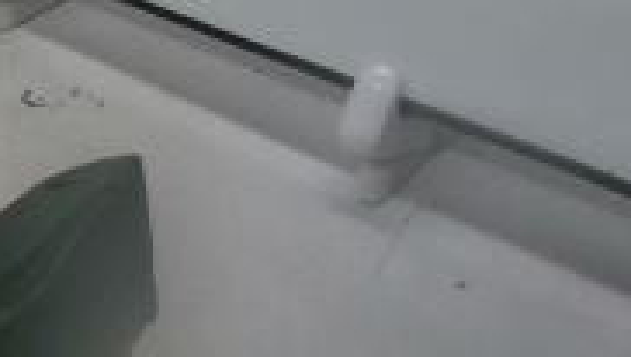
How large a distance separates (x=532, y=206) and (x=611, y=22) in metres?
0.054

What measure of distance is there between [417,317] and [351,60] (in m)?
0.065

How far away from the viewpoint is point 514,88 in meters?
0.164

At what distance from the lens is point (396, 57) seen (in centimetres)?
18.1

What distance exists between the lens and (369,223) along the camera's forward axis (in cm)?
19.2

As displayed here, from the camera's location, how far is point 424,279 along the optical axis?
176 millimetres

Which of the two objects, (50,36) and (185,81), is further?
(50,36)

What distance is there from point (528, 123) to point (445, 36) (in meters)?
0.029

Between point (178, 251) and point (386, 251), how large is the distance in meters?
0.052

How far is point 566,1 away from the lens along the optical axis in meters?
0.157

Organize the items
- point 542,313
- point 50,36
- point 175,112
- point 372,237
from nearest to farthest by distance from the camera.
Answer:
1. point 542,313
2. point 372,237
3. point 175,112
4. point 50,36

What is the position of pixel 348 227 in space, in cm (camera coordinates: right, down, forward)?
(0.9, 1.2, 19.1)

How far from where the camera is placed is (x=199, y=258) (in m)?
0.192

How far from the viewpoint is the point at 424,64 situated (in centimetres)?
17.7

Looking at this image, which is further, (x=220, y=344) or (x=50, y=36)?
(x=50, y=36)

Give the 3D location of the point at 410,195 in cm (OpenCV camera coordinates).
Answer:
(2.5, 0.4, 19.7)

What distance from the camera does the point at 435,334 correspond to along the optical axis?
165 mm

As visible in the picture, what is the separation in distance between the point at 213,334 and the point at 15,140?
10.2cm

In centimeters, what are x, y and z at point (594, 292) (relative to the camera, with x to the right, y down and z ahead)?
(6.3, 2.6, 16.5)

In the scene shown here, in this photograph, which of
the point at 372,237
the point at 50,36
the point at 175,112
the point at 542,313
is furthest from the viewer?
the point at 50,36

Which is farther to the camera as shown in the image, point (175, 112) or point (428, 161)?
point (175, 112)

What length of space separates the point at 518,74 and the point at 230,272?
0.272ft

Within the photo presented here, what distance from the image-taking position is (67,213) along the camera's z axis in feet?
0.264
